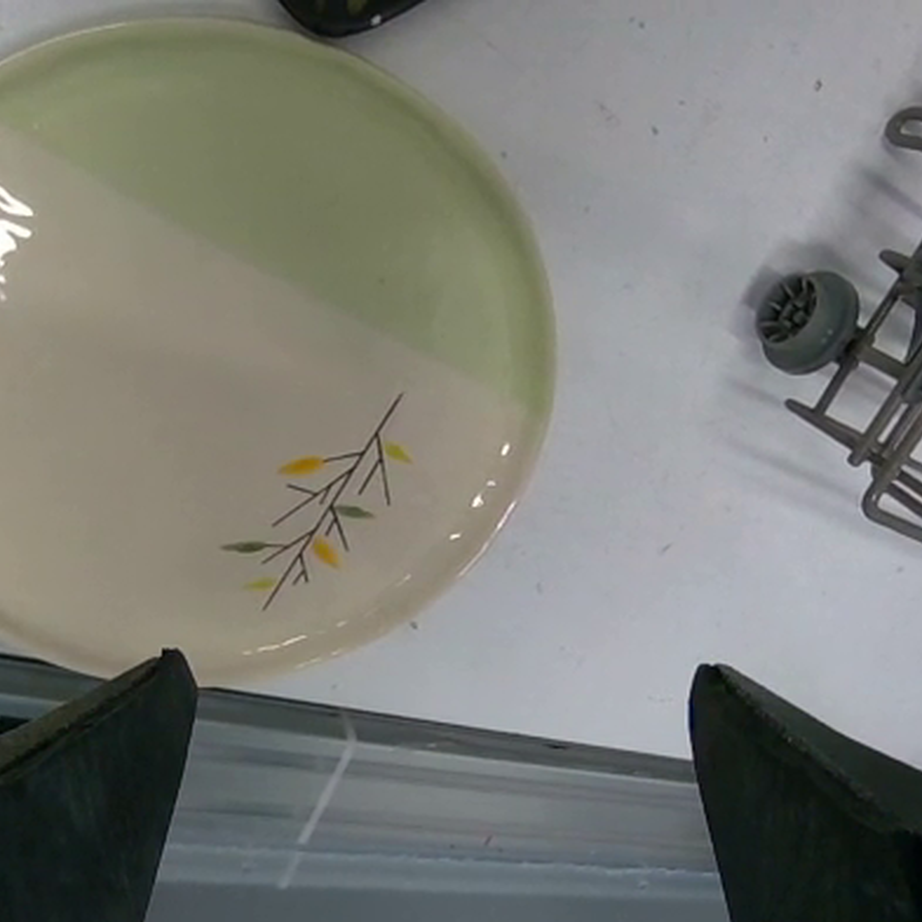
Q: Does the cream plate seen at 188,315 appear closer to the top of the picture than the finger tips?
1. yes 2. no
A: 1
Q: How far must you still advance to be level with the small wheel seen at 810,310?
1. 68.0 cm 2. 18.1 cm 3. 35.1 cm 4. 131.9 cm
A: 2
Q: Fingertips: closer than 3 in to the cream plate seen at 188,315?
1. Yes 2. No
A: 2
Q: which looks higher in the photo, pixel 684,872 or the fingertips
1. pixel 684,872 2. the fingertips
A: 2
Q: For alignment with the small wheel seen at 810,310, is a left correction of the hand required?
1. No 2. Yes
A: 1
